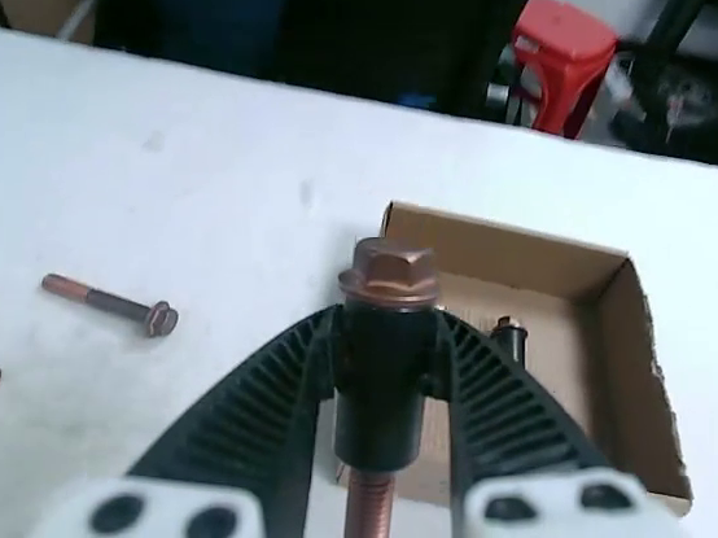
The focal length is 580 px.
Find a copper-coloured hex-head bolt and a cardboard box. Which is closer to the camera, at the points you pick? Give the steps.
Copper-coloured hex-head bolt: pixel (157, 318), depth ~ 29.5 cm
Cardboard box: pixel (574, 294), depth ~ 36.6 cm
Comparison: 29.5 < 36.6
Closer to the camera: copper-coloured hex-head bolt
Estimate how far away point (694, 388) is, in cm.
34.9
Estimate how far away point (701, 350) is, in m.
0.370
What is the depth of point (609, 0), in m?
1.592
